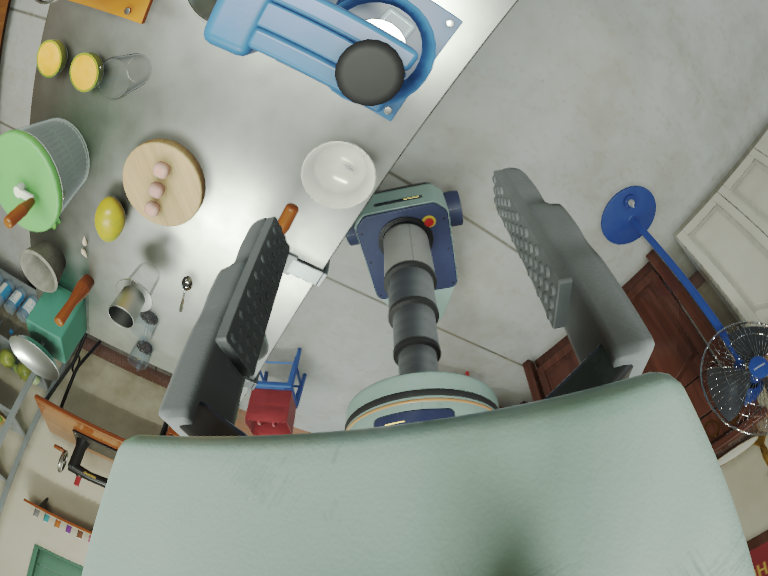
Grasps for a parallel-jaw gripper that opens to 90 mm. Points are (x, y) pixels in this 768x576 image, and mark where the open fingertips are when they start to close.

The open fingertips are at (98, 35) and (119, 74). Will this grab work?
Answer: No

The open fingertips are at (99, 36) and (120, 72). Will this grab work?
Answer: No

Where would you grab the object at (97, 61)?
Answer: [[89, 46], [97, 91]]

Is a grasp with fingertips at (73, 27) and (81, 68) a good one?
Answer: No

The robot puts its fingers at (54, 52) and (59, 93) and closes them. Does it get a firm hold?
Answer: No

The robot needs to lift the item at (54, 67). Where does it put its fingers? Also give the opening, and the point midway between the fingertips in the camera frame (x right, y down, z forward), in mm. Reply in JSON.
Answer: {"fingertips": [[56, 33], [61, 77]], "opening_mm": 90, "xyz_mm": [-603, -430, 413]}

